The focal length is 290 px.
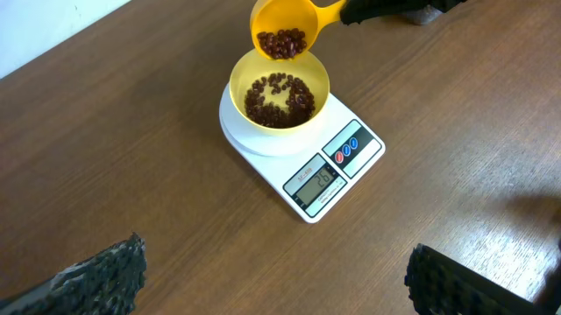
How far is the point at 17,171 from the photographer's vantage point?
0.389 meters

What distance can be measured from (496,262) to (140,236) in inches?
17.87

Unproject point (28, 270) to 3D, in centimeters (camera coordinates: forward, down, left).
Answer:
(34.7, 13.9, 31.1)

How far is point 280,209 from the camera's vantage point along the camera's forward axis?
0.376m

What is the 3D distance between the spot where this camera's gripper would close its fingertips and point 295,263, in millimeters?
277

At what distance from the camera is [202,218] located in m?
0.371

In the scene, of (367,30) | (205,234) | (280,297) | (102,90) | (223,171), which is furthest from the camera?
(367,30)

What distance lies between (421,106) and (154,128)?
0.399 m

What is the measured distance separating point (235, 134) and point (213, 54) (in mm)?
169

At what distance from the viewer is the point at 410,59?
0.459 m

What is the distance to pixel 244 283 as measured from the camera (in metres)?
0.345

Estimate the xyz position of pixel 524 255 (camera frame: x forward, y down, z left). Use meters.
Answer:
(0.360, 0.125, -0.312)

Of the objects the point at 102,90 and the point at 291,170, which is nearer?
the point at 291,170

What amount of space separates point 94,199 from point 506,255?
0.542 m

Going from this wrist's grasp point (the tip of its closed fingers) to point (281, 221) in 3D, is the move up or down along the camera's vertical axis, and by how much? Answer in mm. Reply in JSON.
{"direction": "down", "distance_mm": 50}

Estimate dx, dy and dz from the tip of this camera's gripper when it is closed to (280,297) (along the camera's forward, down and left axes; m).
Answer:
(0.245, 0.135, 0.000)

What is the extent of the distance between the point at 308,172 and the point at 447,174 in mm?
199

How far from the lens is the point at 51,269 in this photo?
0.348 meters

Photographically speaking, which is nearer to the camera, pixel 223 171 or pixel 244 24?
pixel 223 171

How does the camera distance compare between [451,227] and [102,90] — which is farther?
[102,90]

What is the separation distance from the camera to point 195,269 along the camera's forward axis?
1.147 ft

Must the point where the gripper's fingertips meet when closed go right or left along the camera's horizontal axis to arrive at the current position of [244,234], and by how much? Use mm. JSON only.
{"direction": "left", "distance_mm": 45}

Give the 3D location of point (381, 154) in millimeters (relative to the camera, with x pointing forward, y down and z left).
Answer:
(389, -5, -137)

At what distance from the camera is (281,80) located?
389 millimetres

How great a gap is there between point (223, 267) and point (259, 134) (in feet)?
0.564

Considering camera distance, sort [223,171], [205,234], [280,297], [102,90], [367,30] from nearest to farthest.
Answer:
[280,297] < [205,234] < [223,171] < [102,90] < [367,30]

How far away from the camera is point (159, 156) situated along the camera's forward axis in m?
0.399
